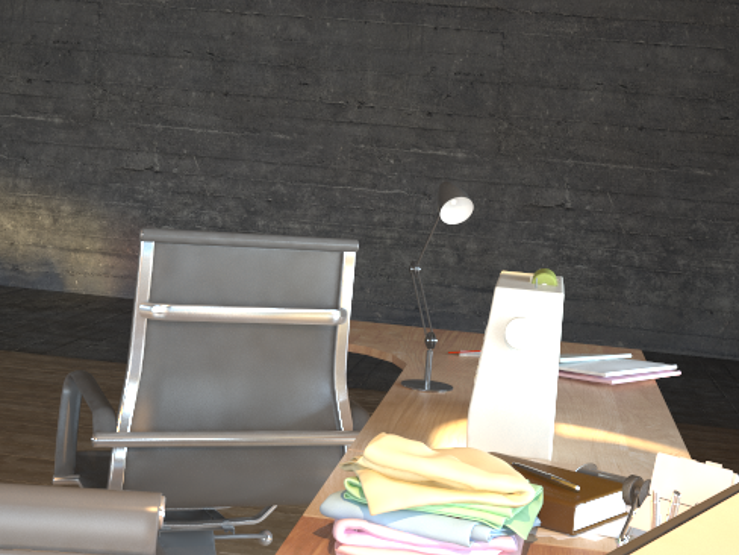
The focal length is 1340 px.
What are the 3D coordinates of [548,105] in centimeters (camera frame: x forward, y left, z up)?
(940, -127, 121)

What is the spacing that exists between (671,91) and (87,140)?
426 cm

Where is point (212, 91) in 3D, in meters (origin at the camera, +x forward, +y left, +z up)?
(9.72, 1.15, 1.35)

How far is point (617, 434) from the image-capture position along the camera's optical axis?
7.92ft

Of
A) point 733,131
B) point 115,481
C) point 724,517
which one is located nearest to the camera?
point 724,517

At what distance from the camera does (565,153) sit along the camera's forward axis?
9.41 m

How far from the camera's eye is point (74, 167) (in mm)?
9912

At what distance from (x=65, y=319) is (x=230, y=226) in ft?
5.13

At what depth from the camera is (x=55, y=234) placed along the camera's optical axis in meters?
9.97

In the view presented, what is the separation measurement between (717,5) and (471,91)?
6.01 ft

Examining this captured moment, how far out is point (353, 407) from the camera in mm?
2777

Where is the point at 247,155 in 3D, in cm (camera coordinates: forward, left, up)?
(972, 89, 89)

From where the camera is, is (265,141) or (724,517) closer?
(724,517)

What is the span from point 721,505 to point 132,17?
32.1ft

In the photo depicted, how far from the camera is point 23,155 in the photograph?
995 centimetres

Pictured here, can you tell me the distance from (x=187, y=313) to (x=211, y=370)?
0.45ft

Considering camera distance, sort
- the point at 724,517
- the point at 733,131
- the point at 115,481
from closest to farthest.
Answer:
1. the point at 724,517
2. the point at 115,481
3. the point at 733,131

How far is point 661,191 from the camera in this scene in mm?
9355

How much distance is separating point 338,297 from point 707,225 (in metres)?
7.04

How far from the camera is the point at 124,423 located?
257 centimetres

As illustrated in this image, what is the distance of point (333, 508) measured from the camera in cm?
162

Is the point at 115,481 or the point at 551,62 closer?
the point at 115,481
